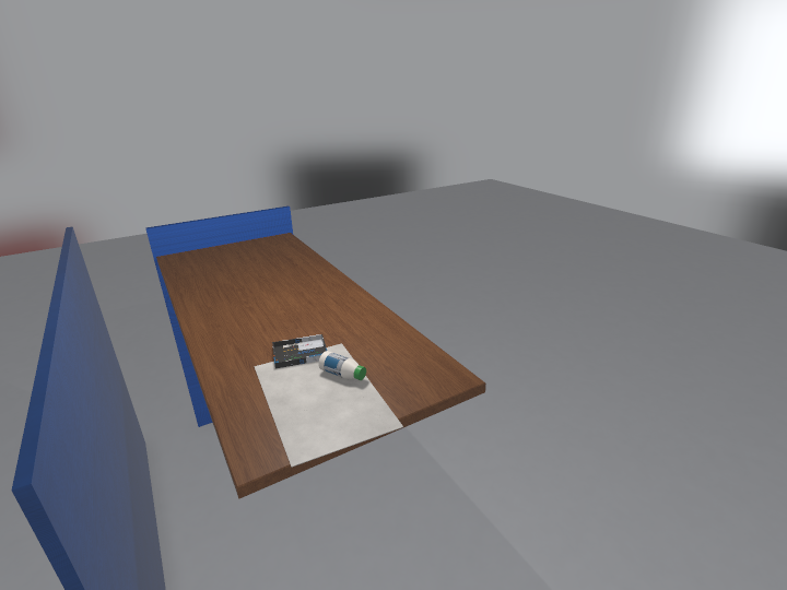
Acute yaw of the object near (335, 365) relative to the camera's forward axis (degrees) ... 58
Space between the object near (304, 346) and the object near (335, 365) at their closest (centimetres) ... 2.1
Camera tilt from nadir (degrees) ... 64
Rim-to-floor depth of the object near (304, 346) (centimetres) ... 1.3
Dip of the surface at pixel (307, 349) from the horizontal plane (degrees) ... 0
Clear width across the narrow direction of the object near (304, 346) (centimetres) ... 9.1
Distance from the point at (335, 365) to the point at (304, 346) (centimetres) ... 16.3
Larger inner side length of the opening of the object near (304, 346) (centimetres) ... 11.9
